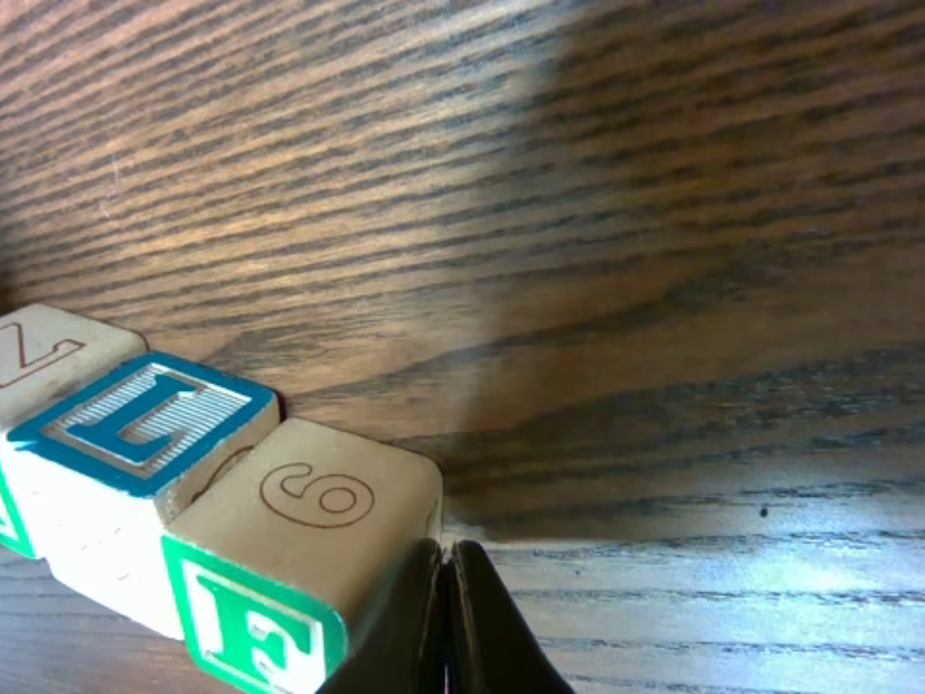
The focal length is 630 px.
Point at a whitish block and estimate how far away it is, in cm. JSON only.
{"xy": [130, 444], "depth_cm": 9.2}
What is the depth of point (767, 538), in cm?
8.2
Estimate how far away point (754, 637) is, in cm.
9.1
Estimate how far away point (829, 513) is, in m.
0.08
